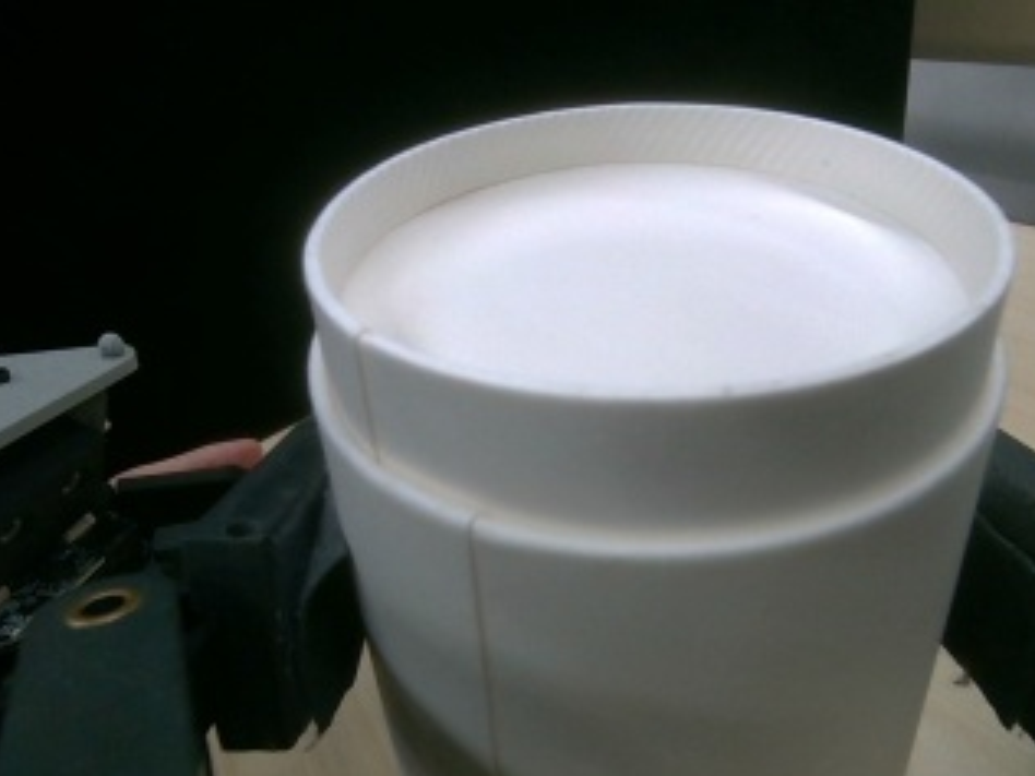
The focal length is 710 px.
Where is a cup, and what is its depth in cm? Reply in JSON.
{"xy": [659, 476], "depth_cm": 4.8}
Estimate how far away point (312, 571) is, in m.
0.072
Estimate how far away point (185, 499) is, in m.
0.226
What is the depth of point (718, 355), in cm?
6.3
